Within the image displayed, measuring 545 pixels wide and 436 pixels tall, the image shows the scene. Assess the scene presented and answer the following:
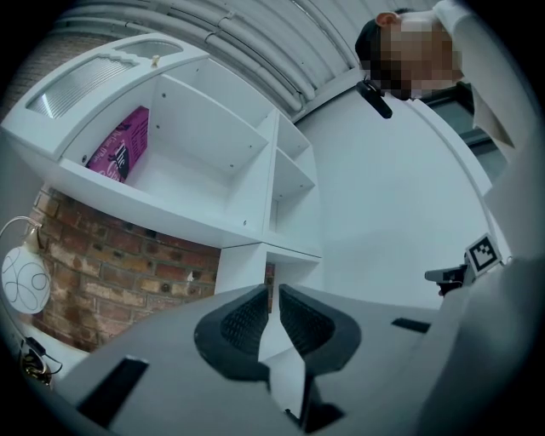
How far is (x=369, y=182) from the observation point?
1.910ft

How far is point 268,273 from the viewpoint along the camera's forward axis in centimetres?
60.7

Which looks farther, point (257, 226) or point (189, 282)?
point (189, 282)

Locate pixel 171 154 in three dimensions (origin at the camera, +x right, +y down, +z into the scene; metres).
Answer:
(-0.379, -0.238, 0.376)

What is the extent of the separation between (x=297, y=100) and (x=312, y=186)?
1023 millimetres

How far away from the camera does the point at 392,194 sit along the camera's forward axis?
0.478 meters

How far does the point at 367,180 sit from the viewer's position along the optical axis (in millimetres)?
592

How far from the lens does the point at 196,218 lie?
0.189 m

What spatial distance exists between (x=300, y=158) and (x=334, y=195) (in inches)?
11.89

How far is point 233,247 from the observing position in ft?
1.189

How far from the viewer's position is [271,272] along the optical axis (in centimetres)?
60.3

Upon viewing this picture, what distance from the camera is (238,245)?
1.104 feet

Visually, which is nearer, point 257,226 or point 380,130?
point 257,226

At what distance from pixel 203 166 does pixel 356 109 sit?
4.052 feet

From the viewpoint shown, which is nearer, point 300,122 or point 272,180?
point 272,180

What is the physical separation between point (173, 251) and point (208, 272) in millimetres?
155

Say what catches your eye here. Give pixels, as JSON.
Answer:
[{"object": "pink book", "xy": [118, 155]}]

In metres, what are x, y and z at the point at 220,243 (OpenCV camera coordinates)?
(-0.151, 0.075, 0.352)
